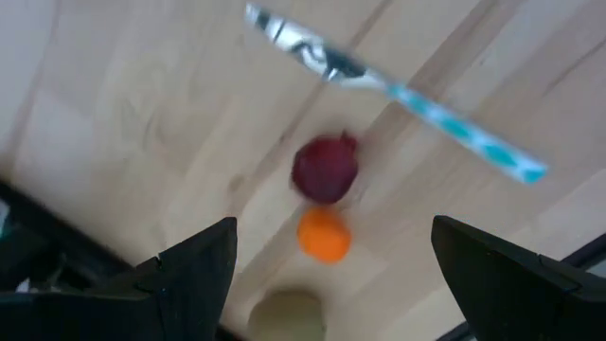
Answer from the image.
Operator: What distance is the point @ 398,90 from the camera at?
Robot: Around 215 millimeters.
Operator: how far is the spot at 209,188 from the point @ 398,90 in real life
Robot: Around 181 millimeters.
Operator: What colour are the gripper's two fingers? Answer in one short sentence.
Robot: The gripper's fingers are black.
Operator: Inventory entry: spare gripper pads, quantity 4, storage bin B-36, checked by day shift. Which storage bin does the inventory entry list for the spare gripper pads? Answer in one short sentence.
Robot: The spare gripper pads are listed in storage bin B-36.
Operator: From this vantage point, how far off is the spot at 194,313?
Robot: Around 74 millimeters.
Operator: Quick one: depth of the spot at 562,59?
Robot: Around 188 millimeters.
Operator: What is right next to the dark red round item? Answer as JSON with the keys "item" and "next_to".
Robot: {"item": "dark red round item", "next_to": "small orange round item"}
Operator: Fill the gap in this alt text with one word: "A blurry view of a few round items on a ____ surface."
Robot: Wooden
